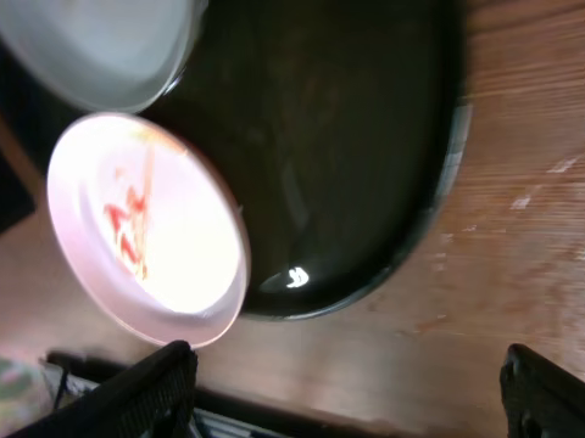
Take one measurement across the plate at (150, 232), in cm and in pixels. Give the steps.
Physical size ≈ 18.5 cm
Opposite edges: (57, 145), (237, 313)
Size in the image = √((237 - 57)² + (313 - 145)²) = 246 px
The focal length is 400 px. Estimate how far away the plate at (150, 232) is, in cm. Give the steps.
Depth = focal length · physical size / size in the image = 400 · 18.5 / 246 = 30.1 cm
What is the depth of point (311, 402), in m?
0.366
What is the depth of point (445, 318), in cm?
25.3
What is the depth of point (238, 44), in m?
0.222
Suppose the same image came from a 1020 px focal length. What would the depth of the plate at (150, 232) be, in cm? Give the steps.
Depth = focal length · physical size / size in the image = 1020 · 18.5 / 246 = 76.7 cm
